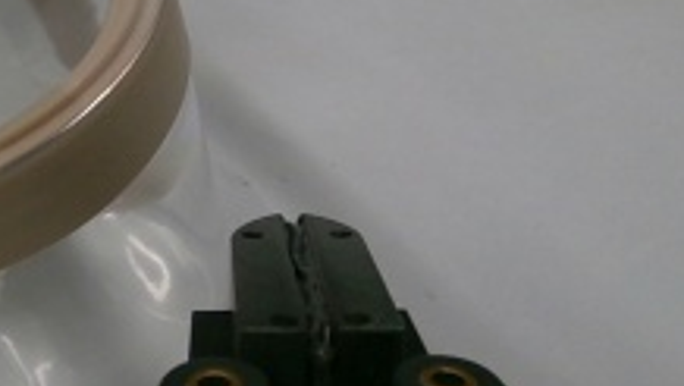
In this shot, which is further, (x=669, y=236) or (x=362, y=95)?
(x=362, y=95)

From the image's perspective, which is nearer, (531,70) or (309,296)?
(309,296)

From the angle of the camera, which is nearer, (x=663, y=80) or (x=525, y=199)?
(x=525, y=199)

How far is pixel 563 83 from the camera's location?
0.220 m

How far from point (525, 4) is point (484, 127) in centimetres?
5.7

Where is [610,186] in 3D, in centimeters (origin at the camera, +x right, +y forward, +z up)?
(7.1, 19.7, 0.1)

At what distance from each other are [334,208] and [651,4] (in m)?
0.130

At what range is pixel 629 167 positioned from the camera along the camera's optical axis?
0.659 feet

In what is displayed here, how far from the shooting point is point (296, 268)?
95 millimetres

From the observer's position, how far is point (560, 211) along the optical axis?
19.1 centimetres

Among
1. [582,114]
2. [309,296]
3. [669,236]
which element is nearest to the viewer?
[309,296]

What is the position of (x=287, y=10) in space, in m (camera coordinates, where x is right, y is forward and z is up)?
(-0.020, 0.240, 0.063)

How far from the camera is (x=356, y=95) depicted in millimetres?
216

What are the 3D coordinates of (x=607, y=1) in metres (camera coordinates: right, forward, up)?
(0.085, 0.242, 0.062)

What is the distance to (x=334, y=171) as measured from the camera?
198mm

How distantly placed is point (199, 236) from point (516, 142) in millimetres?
94

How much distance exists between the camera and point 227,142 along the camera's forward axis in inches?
8.03

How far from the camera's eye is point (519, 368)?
16.4cm

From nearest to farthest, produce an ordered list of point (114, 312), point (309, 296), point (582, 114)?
point (309, 296) < point (114, 312) < point (582, 114)

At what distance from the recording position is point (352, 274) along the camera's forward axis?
9.0cm

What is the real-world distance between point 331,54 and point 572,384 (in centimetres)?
12.3

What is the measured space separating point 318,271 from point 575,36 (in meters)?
0.172

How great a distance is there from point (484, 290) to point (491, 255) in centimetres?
1.1
